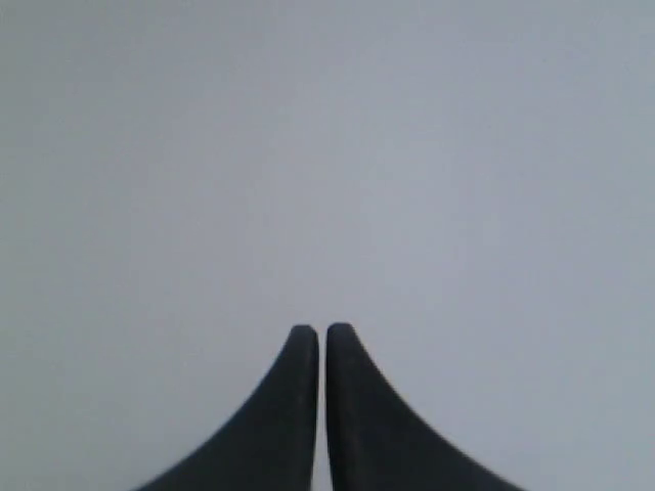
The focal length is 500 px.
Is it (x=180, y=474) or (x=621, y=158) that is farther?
(x=621, y=158)

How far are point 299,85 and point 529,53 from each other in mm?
176

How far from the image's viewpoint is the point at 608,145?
37.5cm

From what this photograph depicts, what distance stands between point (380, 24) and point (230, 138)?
0.14 meters

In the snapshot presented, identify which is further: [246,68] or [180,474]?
[246,68]

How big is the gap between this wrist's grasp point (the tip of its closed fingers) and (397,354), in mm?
245

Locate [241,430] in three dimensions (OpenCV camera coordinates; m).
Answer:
(-0.012, 0.030, 0.073)

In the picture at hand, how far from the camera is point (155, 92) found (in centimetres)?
37.8

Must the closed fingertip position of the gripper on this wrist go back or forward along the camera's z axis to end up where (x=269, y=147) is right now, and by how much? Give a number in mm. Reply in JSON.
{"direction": "forward", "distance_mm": 252}

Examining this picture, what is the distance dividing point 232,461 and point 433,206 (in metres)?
0.32

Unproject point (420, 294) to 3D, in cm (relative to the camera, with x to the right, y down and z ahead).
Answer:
(6.7, 5.0, 35.8)

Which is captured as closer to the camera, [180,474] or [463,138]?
[180,474]

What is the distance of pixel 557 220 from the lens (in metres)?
0.37

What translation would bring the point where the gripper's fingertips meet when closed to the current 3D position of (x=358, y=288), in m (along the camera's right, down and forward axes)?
(0.024, 0.014, 0.238)

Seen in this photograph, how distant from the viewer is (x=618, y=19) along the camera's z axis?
39.0 cm

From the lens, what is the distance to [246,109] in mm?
377

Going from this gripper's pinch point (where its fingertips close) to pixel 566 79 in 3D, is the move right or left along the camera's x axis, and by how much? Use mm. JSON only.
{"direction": "right", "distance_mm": 181}

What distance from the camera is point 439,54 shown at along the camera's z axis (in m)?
0.39

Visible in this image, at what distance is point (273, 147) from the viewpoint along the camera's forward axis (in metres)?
0.37

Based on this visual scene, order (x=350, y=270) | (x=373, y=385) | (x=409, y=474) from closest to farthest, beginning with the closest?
(x=409, y=474) → (x=373, y=385) → (x=350, y=270)

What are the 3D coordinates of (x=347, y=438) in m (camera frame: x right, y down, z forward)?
(0.003, 0.030, 0.072)

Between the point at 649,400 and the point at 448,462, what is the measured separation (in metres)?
0.36

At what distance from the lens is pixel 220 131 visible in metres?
0.37

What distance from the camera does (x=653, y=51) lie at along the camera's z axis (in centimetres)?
38.6

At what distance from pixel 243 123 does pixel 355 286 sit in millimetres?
146

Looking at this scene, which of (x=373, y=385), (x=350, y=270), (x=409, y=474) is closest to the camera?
(x=409, y=474)

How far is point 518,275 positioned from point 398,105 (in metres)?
0.15
